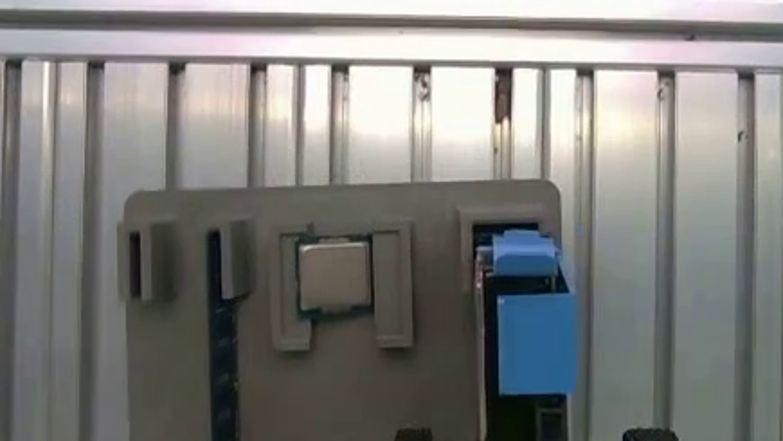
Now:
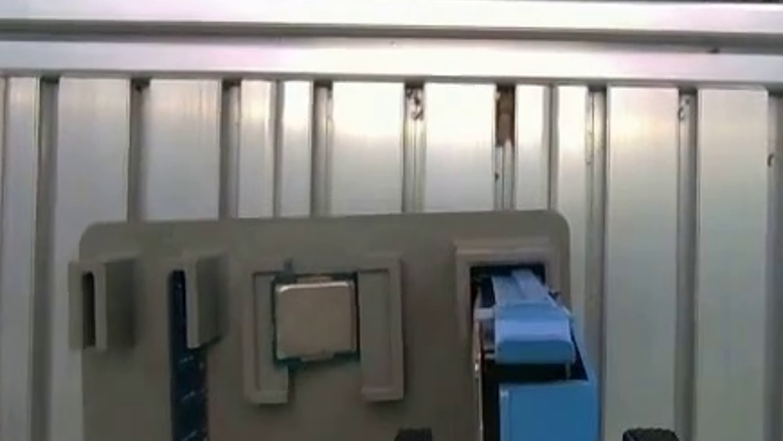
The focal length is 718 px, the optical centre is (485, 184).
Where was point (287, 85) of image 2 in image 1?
[307, 69]
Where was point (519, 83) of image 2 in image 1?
[515, 67]
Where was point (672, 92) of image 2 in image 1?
[652, 75]
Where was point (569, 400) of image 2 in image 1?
[555, 310]
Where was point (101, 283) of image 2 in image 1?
[146, 241]
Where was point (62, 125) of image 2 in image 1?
[107, 104]
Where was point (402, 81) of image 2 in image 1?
[410, 66]
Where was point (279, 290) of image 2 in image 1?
[303, 250]
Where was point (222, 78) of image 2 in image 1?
[250, 62]
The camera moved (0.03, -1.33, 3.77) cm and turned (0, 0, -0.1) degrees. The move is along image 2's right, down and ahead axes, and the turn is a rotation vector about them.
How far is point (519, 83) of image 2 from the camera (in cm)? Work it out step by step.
Match in image 1: (515, 67)
Lens distortion: small
Without the rotation = (515, 67) rotated by (0, 0, 0.1) degrees = (515, 67)
Parallax in y = 67 - 83 = -16 px
Pixels from centre = 67 - 184 = -117 px
Depth = (focal length * move down - pixels from centre * move ahead) / parallax = (718 * (-1.33) - (-117) * 3.77) / (-16) = (-954.94 - (-441.09)) / (-16) = -513.85 / (-16) = 32.1 cm
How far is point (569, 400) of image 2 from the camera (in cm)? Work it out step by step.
Match in image 1: (555, 310)
Lens distortion: small
Without the rotation = (555, 310) rotated by (0, 0, 0.1) degrees = (555, 310)
Parallax in y = 310 - 400 = -90 px
Pixels from centre = 310 - 184 = 126 px
Depth = (focal length * move down - pixels from centre * move ahead) / parallax = (718 * (-1.33) - 126 * 3.77) / (-90) = (-954.94 - 475.02) / (-90) = -1429.96 / (-90) = 15.9 cm
